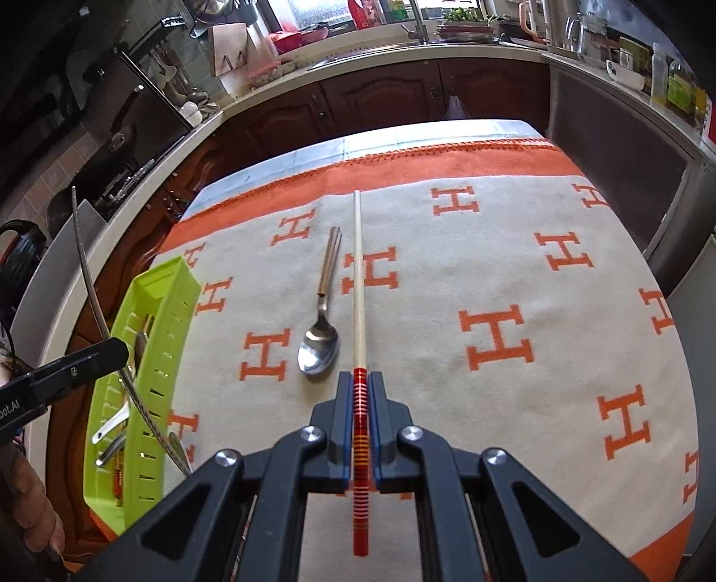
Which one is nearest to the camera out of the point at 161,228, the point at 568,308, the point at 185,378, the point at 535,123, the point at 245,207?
the point at 568,308

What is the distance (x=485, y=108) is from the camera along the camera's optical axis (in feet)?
2.071

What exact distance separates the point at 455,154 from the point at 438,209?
0.121m

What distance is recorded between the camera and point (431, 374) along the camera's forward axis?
0.166 m

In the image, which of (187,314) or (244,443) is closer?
(244,443)

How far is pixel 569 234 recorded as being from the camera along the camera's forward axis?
0.189 m

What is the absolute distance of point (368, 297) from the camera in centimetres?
21.1

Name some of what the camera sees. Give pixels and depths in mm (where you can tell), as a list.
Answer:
- white chopstick (356, 278)
- metal spoon (320, 340): 196 mm

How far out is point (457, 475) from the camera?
60 mm

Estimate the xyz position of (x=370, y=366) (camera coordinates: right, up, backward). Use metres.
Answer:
(0.007, -0.039, -0.180)

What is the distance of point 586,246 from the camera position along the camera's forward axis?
177 millimetres

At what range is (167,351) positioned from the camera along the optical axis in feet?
0.709

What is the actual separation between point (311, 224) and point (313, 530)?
276 mm

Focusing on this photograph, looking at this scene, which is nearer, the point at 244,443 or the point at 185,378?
the point at 244,443

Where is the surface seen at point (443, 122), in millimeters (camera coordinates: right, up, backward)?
(141, 312, -366)

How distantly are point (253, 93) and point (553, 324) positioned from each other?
104.6 centimetres

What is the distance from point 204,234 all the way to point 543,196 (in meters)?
0.442

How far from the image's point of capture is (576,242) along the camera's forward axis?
183mm
